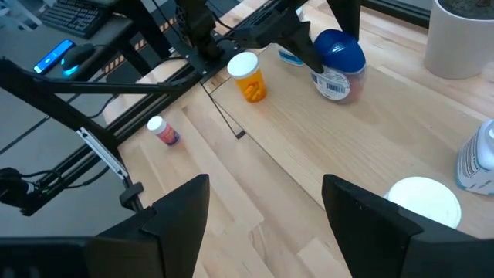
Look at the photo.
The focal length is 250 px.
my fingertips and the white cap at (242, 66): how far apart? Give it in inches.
The white cap at (242, 66) is 10.5 in away.
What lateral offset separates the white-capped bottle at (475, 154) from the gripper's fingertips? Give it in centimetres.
Approximately 19.3 cm right.
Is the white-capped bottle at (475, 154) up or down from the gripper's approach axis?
The gripper should go down.
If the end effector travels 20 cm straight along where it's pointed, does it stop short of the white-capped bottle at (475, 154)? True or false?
false
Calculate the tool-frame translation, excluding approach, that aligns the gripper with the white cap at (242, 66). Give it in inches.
Go 0.5 in left and 1.2 in up.
